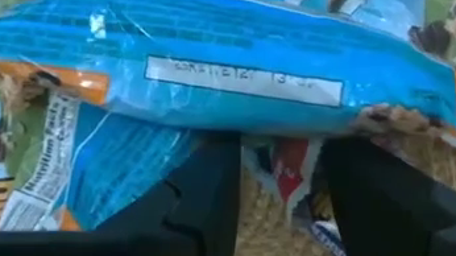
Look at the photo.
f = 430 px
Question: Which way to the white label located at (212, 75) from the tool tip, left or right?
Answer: left

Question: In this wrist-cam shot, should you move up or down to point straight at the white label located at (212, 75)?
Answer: up

